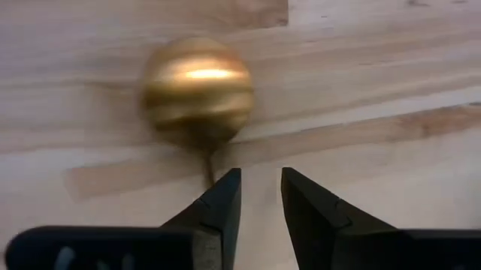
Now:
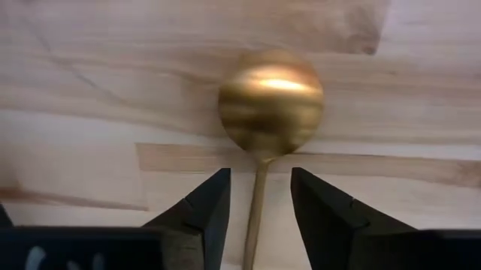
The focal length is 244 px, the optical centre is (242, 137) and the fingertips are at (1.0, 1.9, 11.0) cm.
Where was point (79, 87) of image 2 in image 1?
out of view
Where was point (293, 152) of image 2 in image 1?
[233, 142]
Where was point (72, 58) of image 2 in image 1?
out of view
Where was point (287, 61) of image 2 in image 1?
[206, 48]
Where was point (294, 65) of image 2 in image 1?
[214, 51]
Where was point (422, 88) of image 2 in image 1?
[343, 51]
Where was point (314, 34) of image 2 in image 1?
[222, 15]
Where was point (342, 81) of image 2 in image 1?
[264, 57]
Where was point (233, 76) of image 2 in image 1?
[152, 75]
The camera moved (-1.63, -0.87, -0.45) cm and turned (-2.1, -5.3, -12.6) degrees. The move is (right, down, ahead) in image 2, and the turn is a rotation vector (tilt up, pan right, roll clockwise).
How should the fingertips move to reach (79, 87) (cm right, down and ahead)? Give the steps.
Same point in image 1: out of view, so can't triangulate
Depth: about 9.9 cm
Right of the camera = (x - centre x) * depth / focal length = (79 - 242) * 9.9 / 244 = -6.6 cm
Down from the camera = (y - centre y) * depth / focal length = (87 - 137) * 9.9 / 244 = -2.0 cm
From the fingertips = (right, down, depth) - fingertips = (-6.6, -2.0, 9.9) - (1.0, 1.9, 11.0) = (-7.6, -3.9, -1.1) cm
Between the fingers? no
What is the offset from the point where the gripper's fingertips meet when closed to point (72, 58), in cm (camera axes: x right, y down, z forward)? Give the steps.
Same point in image 1: out of view, so can't triangulate
Depth: about 9.3 cm
Right of the camera = (x - centre x) * depth / focal length = (72 - 242) * 9.3 / 244 = -6.5 cm
Down from the camera = (y - centre y) * depth / focal length = (58 - 137) * 9.3 / 244 = -3.0 cm
From the fingertips = (right, down, depth) - fingertips = (-6.5, -3.0, 9.3) - (1.0, 1.9, 11.0) = (-7.5, -4.9, -1.7) cm
Between the fingers? no
